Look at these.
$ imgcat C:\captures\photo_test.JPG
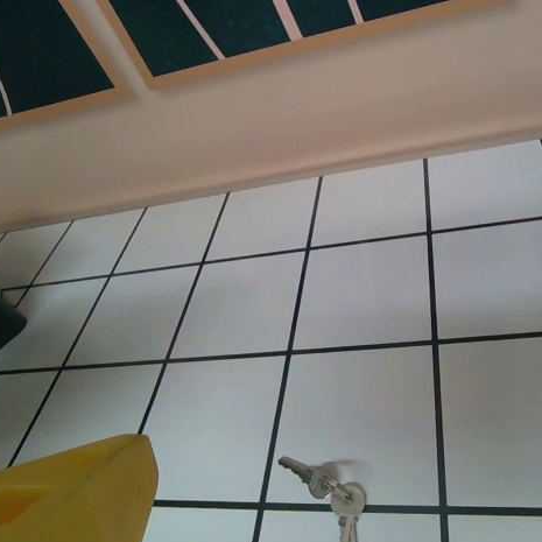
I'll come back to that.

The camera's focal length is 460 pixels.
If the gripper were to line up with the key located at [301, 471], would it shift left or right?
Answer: left
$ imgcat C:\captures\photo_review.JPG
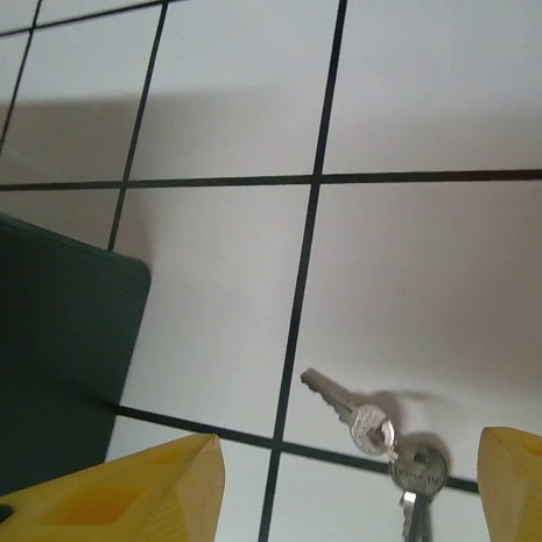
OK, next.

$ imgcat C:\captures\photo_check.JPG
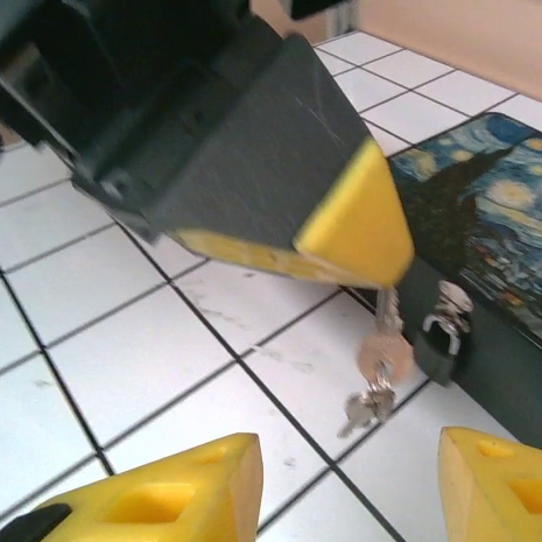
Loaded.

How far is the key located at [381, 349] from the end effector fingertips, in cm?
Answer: 4.2 centimetres
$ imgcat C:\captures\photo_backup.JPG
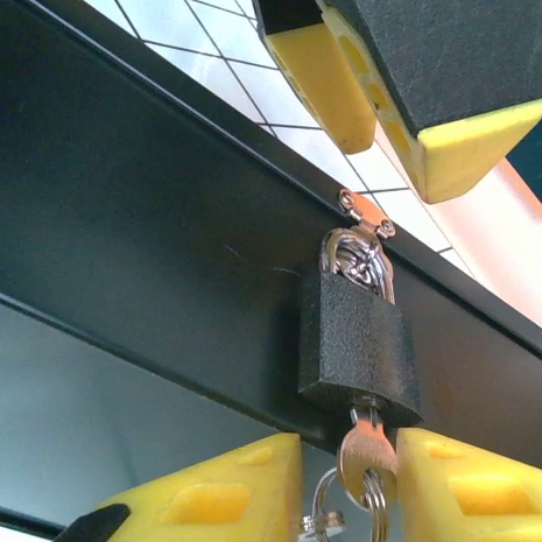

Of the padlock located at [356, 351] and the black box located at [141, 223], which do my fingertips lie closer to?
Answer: the padlock
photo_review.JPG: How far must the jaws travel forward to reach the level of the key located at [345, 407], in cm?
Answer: 5.4 centimetres
